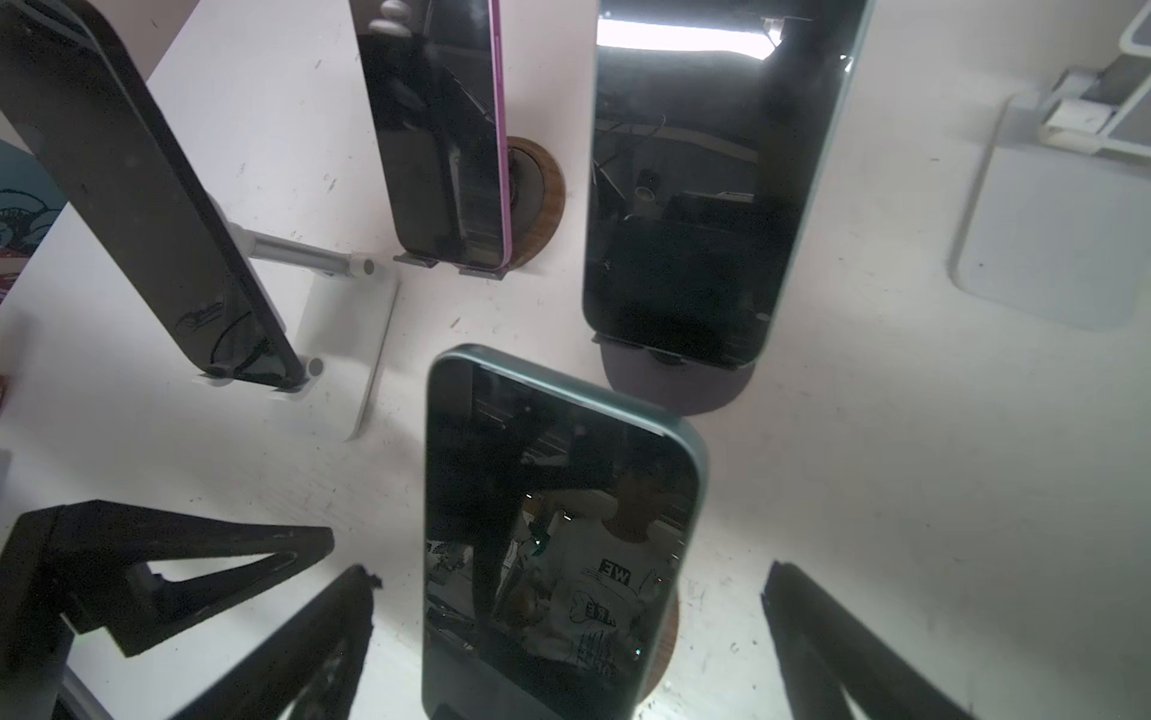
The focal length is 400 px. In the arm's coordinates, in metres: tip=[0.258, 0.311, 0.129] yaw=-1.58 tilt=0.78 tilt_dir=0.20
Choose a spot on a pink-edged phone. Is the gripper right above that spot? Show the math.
Pink-edged phone: pixel (429, 43)
Spot straight below the gripper: (578, 581)
Gap right in the image ≈ -0.068 m
Gap up in the image ≈ 0.193 m
Image right, in the arm's axes = (cos(yaw), sin(yaw)) = (cos(-1.58), sin(-1.58)) = (-0.009, -1.000)
Image up, in the arm's axes = (-sin(yaw), cos(yaw)) = (1.000, -0.009)
Move = gap right · image right + gap up · image up = -0.068 · (-0.009, -1.000) + 0.193 · (1.000, -0.009) = (0.194, 0.066) m
Target = tip + move = (0.258, 0.311) + (0.194, 0.066) = (0.452, 0.377) m
Length of the move = √(0.194² + 0.066²) = 0.205 m
Lined up (within 0.02 m)? 0.205 ≥ 0.02, so no
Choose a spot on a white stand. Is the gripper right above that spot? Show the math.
White stand: pixel (337, 343)
Spot straight below the gripper: (578, 581)
Gap right in the image ≈ -0.183 m
Gap up in the image ≈ 0.105 m
Image right, in the arm's axes = (cos(yaw), sin(yaw)) = (cos(-1.58), sin(-1.58)) = (-0.009, -1.000)
Image up, in the arm's axes = (-sin(yaw), cos(yaw)) = (1.000, -0.009)
Move = gap right · image right + gap up · image up = -0.183 · (-0.009, -1.000) + 0.105 · (1.000, -0.009) = (0.107, 0.182) m
Target = tip + move = (0.258, 0.311) + (0.107, 0.182) = (0.365, 0.493) m
Length of the move = √(0.107² + 0.182²) = 0.211 m
Lined up (within 0.02 m)? 0.211 ≥ 0.02, so no
